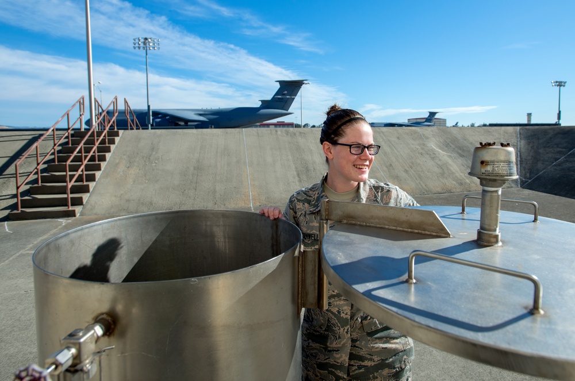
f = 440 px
What's the z-distance of the spot at column 309, row 296 from the camera in centimeters? Round it. Say it as you would aloud.
one hundred sixty-three centimetres
Estimate the distance from the camera to the curved tube handle near column 483, row 267. In centimeters, please. Round it. Say it as you would aloud.
one hundred eleven centimetres
Camera distance of the spot at column 222, row 312 in centimeters? Round it. Say it as you would aloud.
one hundred thirty-one centimetres
Say the depth of the spot at column 196, row 301. In centimeters, please. Round it. Say it as you would aloud.
one hundred twenty-seven centimetres
Is the spot at column 148, row 318 less than 300 centimetres away from where the picture was taken? Return a boolean.
true
How long would a straight line from the spot at column 222, row 312 to the curved tube handle near column 483, row 267 be in centimeters? Round it. Say it as you would aloud.
seventy-three centimetres
